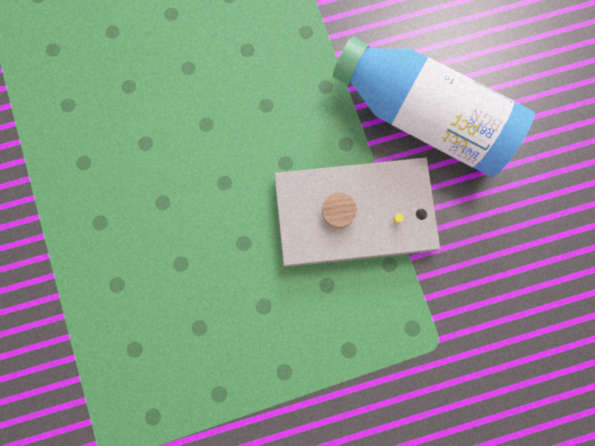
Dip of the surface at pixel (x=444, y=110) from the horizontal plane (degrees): 26
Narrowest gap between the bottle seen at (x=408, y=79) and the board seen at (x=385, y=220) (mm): 9
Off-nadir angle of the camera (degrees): 9
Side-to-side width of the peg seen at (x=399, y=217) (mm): 6
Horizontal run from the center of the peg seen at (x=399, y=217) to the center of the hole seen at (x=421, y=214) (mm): 17
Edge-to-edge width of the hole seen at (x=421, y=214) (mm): 8
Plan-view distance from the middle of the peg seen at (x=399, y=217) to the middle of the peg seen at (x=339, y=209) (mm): 41
